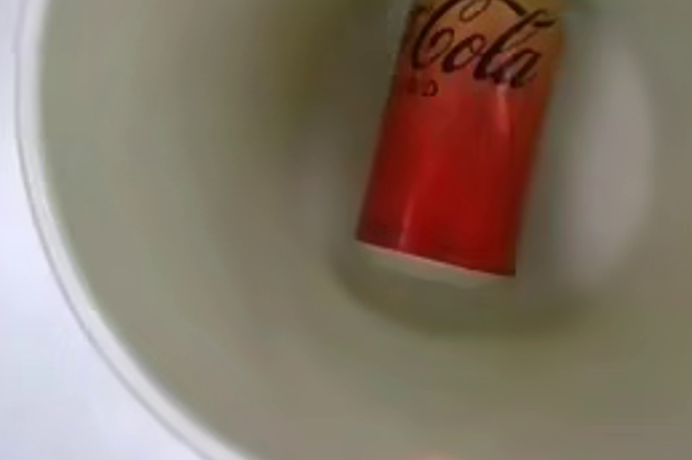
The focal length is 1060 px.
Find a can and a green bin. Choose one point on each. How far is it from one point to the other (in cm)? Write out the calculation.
Can: pixel (466, 116), depth ≈ 39.5 cm
Green bin: pixel (225, 300), depth ≈ 31.3 cm
Offset in the image plane ≈ 9.7 cm
Depth offset = 39.5 - 31.3 = 8.2 cm
Total distance = √(offset in the image plane² + depth offset²) = √(9.7² + 8.2²) = 12.7 cm
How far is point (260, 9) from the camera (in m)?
0.364
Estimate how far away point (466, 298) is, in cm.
43.5
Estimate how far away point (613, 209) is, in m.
0.439
